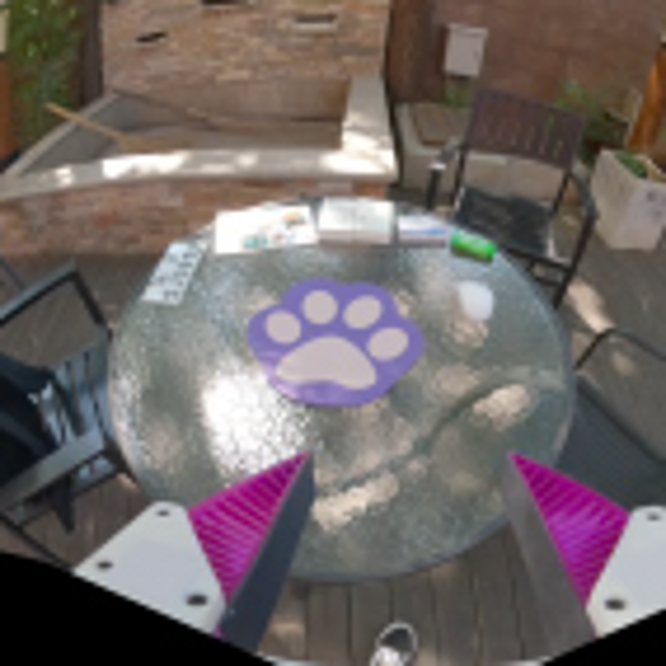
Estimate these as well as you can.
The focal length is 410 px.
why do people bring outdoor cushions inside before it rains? So they don't get soaked and turn mouldy.
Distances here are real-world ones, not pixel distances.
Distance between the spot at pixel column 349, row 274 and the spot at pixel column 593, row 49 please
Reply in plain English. 3.75 meters
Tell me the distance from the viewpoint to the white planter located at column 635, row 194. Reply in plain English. 1.77 meters, roughly.
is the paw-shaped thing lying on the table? Yes, it's lying on the glass tabletop.
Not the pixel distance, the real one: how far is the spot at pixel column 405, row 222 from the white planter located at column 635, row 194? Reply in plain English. roughly 1.89 meters
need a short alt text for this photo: A gripper reaches over a round glass patio table with a purple paw-shaped mat and a few small items on it.
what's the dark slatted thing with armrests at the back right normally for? Sitting on
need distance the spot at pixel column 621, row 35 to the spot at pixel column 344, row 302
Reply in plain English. 4.00 meters or so.
